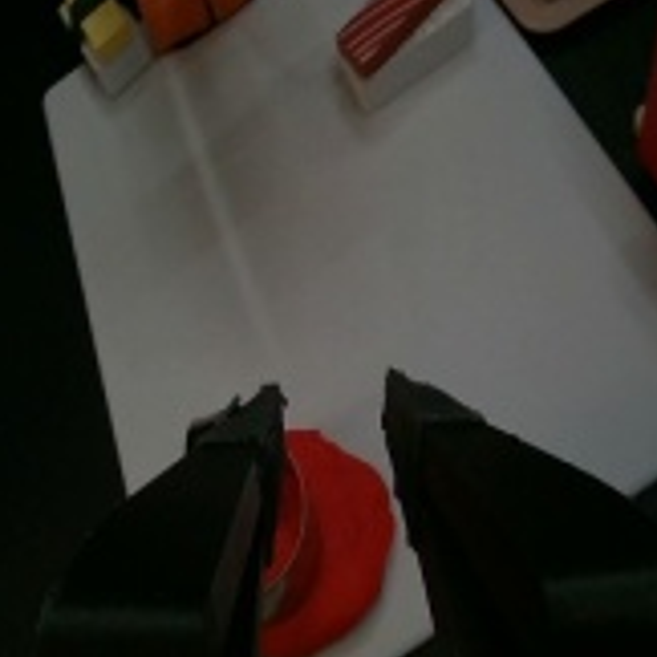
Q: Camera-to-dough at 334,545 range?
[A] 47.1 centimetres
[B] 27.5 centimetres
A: B
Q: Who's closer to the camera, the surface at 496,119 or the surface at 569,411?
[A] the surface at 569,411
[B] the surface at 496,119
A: A
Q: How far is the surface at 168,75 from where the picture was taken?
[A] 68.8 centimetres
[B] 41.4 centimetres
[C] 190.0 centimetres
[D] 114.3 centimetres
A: B
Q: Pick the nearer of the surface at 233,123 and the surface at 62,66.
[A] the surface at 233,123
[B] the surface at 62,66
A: A
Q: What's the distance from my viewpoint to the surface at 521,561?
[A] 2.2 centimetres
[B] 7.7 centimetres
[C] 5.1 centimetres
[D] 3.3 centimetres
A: B
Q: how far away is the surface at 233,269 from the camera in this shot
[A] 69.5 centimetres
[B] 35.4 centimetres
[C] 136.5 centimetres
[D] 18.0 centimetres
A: B
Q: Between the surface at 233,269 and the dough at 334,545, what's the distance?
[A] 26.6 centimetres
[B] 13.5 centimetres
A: B
